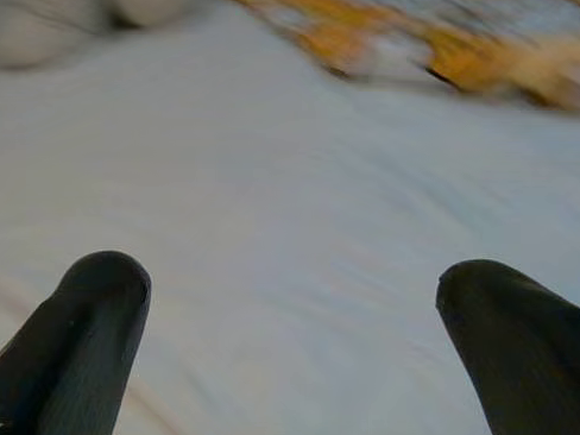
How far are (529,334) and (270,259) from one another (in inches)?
13.58

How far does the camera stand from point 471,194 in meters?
0.450

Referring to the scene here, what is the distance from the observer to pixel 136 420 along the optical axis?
0.302 metres

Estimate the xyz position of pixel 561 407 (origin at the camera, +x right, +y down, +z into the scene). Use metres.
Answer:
(0.038, 0.026, 0.069)

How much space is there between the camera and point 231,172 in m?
0.548

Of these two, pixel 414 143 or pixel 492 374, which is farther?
pixel 414 143

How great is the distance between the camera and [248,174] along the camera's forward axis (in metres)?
0.540

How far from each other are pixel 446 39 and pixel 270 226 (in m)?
0.446

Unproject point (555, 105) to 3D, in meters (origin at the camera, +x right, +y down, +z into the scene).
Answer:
(0.269, -0.113, 0.517)

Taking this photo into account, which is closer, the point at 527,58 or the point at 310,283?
the point at 310,283

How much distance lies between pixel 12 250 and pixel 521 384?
1.694ft

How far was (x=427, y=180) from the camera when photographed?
479mm

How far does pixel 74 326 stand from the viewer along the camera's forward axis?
6.9 cm

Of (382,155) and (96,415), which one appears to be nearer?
(96,415)

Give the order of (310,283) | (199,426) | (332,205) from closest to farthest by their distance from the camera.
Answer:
1. (199,426)
2. (310,283)
3. (332,205)

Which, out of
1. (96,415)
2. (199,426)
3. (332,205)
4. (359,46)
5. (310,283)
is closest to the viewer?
(96,415)

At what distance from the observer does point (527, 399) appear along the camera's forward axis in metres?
0.077

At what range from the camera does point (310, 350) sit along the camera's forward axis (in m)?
0.334

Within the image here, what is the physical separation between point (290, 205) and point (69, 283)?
1.301 ft

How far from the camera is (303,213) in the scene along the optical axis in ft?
1.522

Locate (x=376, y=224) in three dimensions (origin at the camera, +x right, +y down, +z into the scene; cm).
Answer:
(7.6, 0.6, 43.7)

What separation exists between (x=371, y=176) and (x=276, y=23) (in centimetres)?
56.3

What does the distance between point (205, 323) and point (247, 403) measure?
8.0 cm
